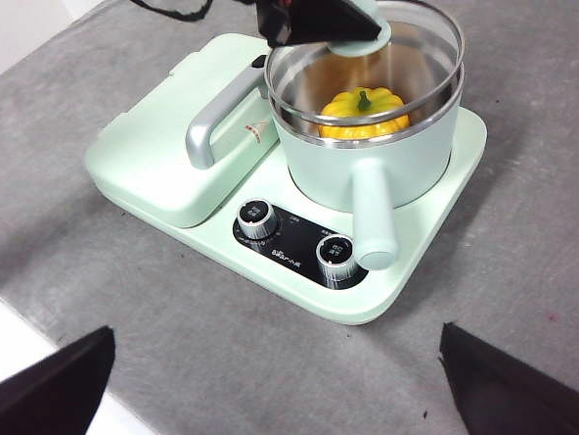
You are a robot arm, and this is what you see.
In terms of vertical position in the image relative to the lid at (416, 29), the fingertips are further down.
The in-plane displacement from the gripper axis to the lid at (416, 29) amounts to 12 centimetres right and 10 centimetres up.
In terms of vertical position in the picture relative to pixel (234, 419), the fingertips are further up.
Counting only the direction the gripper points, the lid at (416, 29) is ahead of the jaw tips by 31 centimetres.
